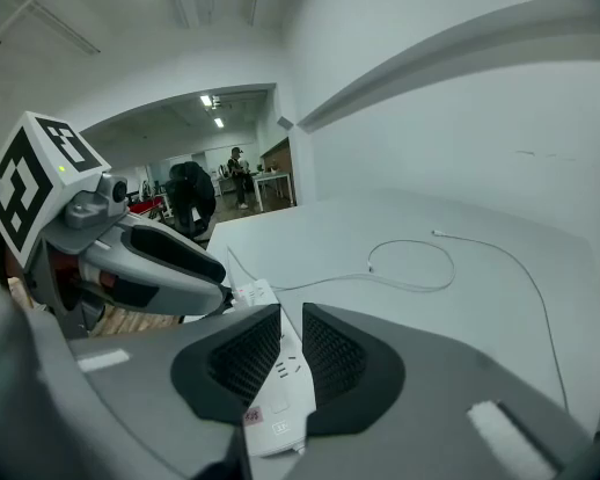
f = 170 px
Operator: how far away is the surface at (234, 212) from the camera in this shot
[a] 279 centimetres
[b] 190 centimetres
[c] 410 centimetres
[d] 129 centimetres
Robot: c
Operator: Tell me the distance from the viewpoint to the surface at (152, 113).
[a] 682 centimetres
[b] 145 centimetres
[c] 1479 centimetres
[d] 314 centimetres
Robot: d
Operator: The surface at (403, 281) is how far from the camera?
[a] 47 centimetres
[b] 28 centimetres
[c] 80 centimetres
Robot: b
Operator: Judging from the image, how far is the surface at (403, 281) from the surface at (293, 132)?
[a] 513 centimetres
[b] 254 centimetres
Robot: b
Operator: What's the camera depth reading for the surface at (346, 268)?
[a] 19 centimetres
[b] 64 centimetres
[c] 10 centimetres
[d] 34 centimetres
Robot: d
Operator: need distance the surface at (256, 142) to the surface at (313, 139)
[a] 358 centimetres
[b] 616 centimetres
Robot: a
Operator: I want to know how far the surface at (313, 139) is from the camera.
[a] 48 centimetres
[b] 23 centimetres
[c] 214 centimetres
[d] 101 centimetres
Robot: c
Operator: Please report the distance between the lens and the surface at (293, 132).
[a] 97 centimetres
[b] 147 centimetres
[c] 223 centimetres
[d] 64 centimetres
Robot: c
